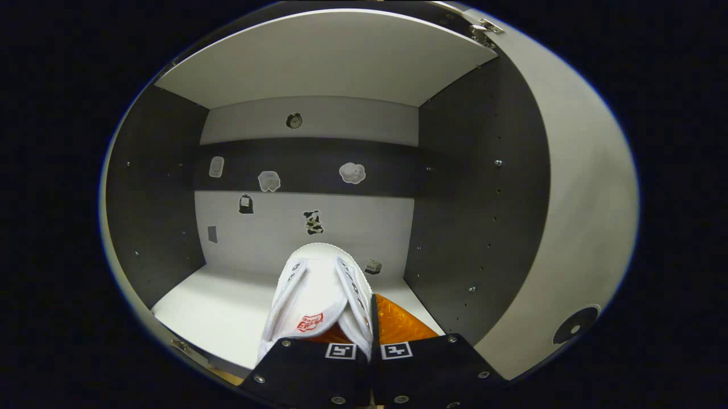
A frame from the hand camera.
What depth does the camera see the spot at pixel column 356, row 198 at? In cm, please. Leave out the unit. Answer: 34.4
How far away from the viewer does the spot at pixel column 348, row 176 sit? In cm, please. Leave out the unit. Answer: 33.3
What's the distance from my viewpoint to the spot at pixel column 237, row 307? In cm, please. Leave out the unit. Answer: 21.5
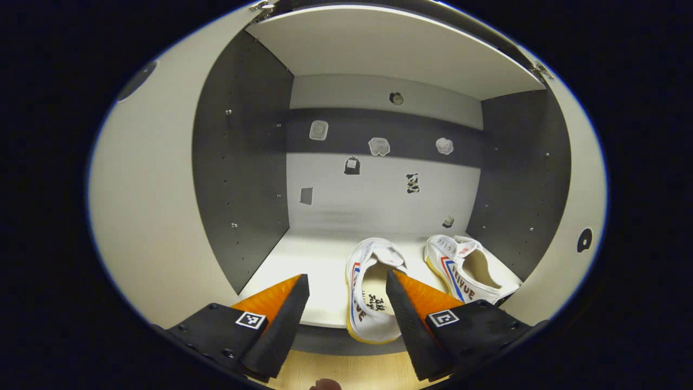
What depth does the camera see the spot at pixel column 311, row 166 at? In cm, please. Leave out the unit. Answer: 38.8
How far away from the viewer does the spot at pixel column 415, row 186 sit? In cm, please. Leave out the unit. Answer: 39.3
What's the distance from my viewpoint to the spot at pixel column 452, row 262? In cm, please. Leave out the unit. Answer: 21.0
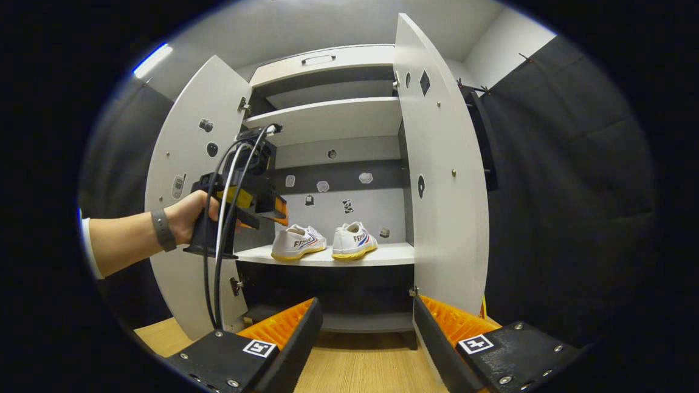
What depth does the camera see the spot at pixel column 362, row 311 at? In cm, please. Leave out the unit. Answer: 45.7
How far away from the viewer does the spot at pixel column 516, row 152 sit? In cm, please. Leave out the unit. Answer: 71.9
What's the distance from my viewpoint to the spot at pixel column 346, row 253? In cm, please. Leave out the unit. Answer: 39.4
